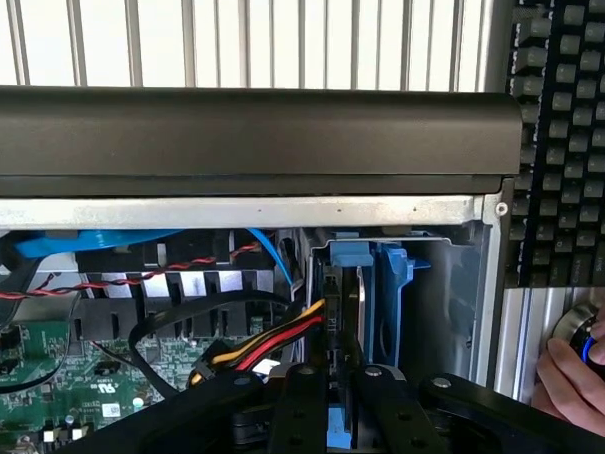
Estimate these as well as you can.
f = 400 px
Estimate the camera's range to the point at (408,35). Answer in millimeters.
About 306mm from the camera.

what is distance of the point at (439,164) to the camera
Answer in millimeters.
About 142mm from the camera.

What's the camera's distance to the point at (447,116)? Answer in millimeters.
Around 141mm.

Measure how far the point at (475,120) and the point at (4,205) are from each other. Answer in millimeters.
Somewhere around 167mm.

